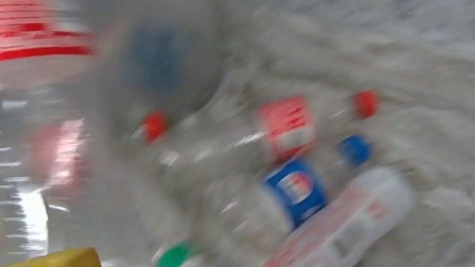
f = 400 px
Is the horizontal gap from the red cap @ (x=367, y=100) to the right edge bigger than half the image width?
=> no
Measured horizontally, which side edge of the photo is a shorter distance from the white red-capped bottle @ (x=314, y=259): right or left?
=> right
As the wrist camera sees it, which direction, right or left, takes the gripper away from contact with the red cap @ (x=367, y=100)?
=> left
